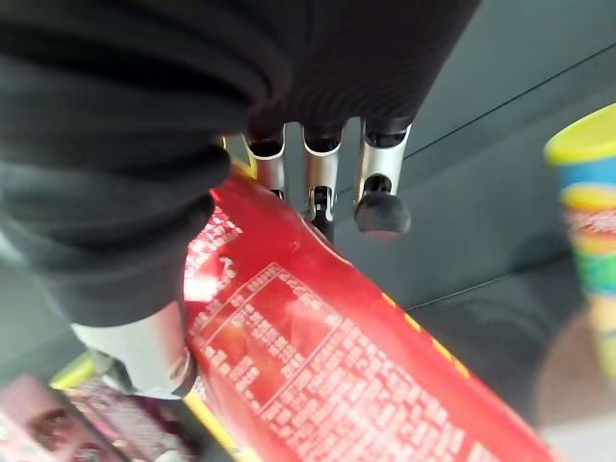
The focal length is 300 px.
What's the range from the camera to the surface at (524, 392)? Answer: 29.0 cm.
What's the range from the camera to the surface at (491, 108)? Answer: 32.6 cm.
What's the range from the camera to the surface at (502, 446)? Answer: 7.4 cm.
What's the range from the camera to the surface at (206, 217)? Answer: 6.4 cm.
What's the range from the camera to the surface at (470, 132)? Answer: 34.1 cm.
